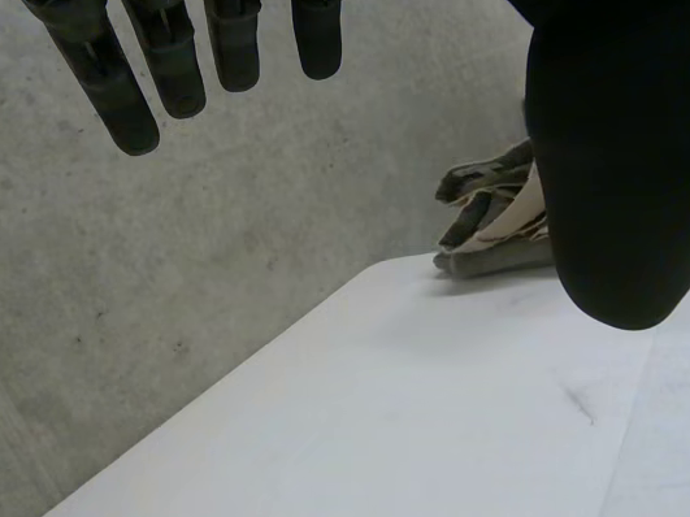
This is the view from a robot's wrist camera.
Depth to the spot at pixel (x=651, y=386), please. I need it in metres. 0.377 m.
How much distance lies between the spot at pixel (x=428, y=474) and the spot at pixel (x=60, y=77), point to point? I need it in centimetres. 62.8 cm.
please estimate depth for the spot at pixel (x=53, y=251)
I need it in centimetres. 60.1 cm.
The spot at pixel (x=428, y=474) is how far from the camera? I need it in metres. 0.379 m.
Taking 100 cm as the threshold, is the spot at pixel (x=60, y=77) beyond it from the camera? Nope.
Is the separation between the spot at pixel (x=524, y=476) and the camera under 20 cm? Nope.
